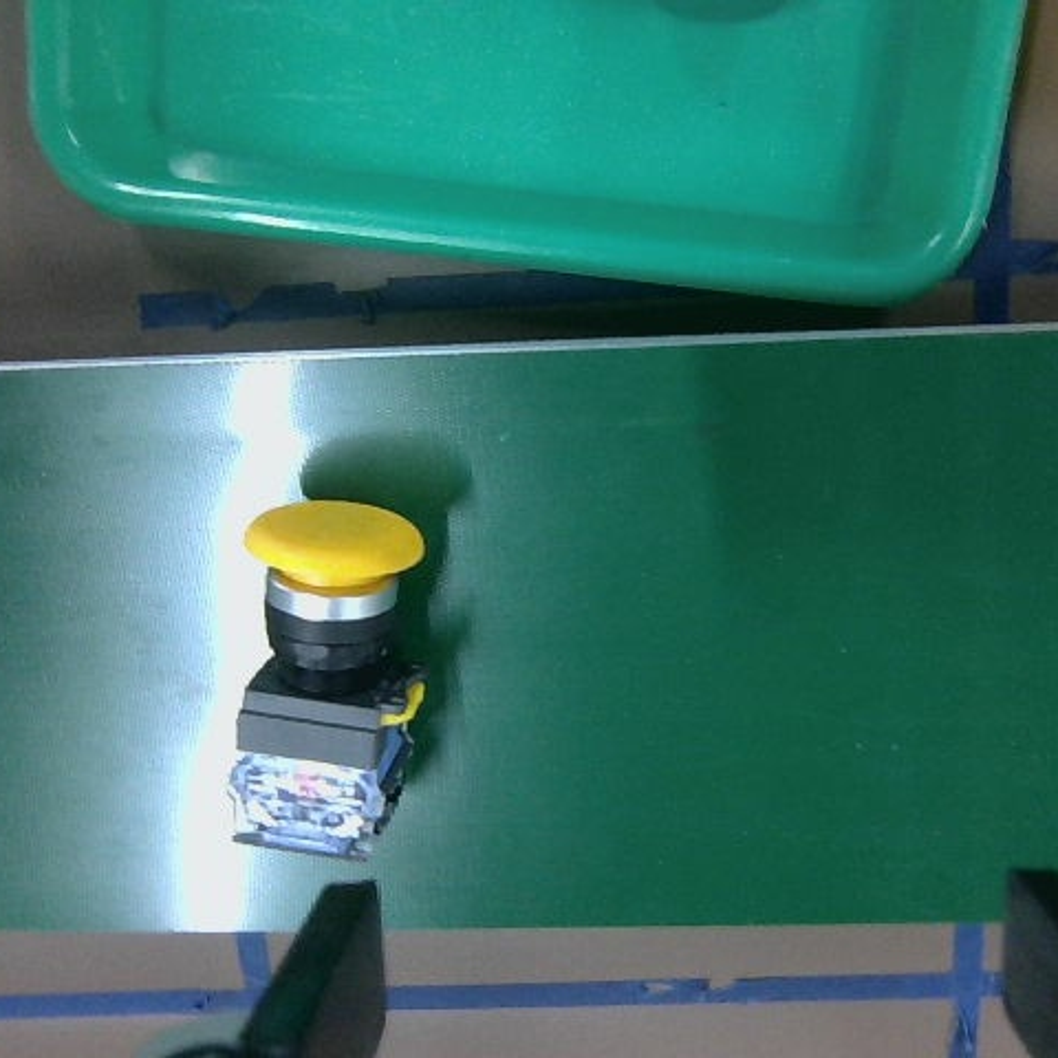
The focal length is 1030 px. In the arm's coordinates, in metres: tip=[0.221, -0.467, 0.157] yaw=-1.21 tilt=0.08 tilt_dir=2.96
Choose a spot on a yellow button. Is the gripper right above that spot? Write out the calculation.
Yellow button: at (333, 545)
Where the gripper would land: (675, 694)
Gap right in the image ≈ -0.075 m
Gap up in the image ≈ 0.043 m
Image right, in the arm's axes = (cos(yaw), sin(yaw)) = (cos(-1.21), sin(-1.21)) = (0.353, -0.936)
Image up, in the arm's axes = (-sin(yaw), cos(yaw)) = (0.936, 0.353)
Move = gap right × image right + gap up × image up = -0.075 × (0.353, -0.936) + 0.043 × (0.936, 0.353) = (0.014, 0.085) m
New position = tip + move = (0.221, -0.467) + (0.014, 0.085) = (0.235, -0.382) m
Distance to move = √(0.014² + 0.085²) = 0.086 m
Lined up (within 0.02 m)? 0.086 ≥ 0.02, so no
